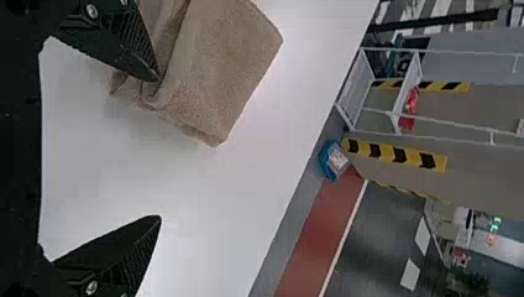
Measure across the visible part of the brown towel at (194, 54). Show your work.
True size: about 12.7 cm
Edge pixels: (152, 31), (255, 87)
Size in pixels = sqrt((255 - 152)^2 + (87 - 31)^2) = 117 px
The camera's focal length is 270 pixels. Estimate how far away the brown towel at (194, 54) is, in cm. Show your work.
Depth = focal length * true size / size in pixels = 270 * 12.7 / 117 = 29.3 cm
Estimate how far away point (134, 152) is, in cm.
28.6
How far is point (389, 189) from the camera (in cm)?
380.9
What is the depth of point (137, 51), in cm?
18.7
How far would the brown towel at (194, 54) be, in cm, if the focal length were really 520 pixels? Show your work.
Depth = focal length * true size / size in pixels = 520 * 12.7 / 117 = 56.4 cm
